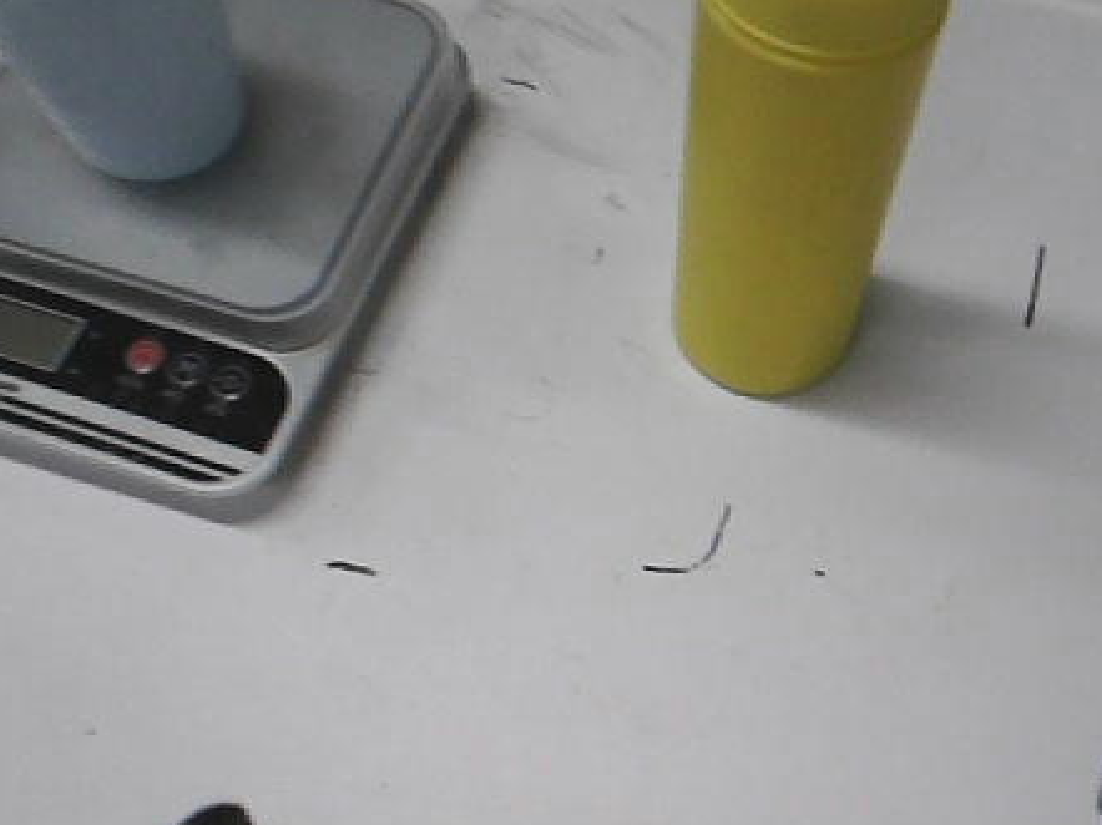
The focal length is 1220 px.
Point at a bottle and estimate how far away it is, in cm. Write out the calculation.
Position in the image: (799, 180)
Edge pixels: (684, 175), (893, 191)
Span in pixels = sqrt((893 - 684)^2 + (191 - 175)^2) = 210 px
True span ≈ 5.9 cm
Depth = focal length * true span / span in pixels = 1220 * 5.9 / 210 = 34.3 cm
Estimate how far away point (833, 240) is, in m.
0.353
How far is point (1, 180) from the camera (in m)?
0.399
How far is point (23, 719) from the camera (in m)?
0.360
